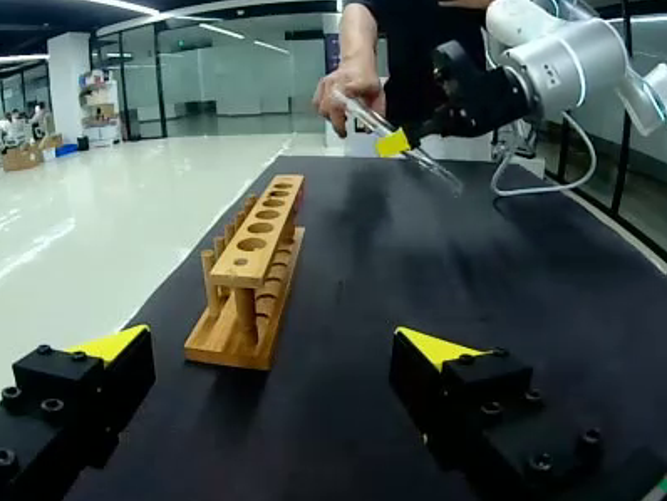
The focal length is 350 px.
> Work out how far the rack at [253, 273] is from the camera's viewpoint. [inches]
approx. 8.9 inches
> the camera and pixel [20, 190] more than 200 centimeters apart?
yes
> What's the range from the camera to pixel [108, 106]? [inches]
approx. 193.0 inches
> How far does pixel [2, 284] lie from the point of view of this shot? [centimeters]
approx. 161.2 centimeters
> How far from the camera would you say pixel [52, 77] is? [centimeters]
approx. 436.0 centimeters
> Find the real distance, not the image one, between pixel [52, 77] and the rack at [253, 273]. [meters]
approx. 7.218 meters
